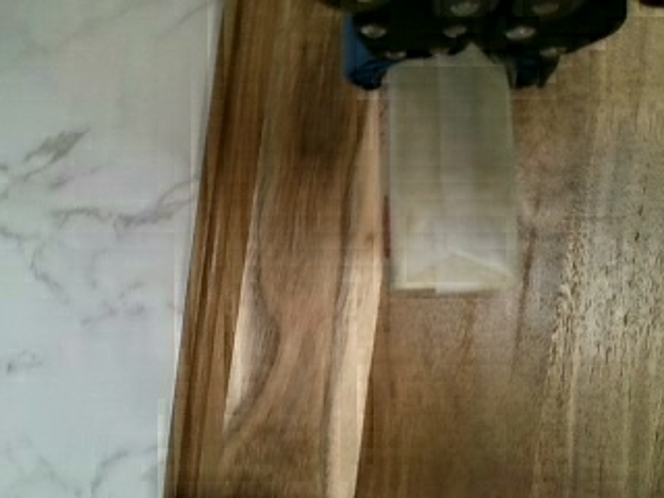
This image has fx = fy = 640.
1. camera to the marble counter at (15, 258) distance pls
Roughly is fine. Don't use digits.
three hundred thirty-five millimetres
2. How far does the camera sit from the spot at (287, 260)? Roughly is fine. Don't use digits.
two hundred ninety-two millimetres
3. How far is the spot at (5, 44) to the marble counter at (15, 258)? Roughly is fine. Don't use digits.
one hundred fourteen millimetres
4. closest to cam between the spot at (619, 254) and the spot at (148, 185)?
the spot at (619, 254)
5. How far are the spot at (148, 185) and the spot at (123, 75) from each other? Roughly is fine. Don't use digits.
fifty-eight millimetres
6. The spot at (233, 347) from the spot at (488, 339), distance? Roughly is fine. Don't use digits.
one hundred fifteen millimetres
